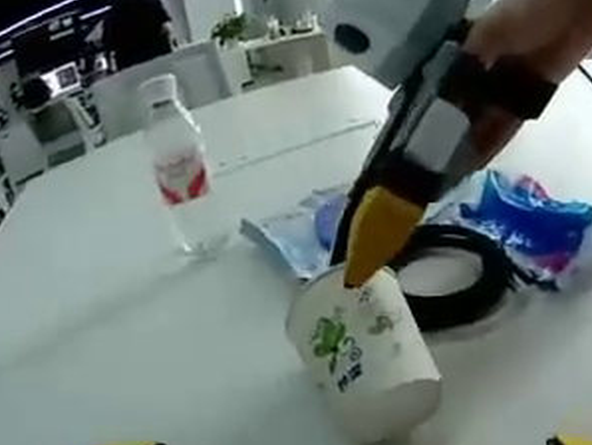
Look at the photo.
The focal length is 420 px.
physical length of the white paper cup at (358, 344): 3.8in.
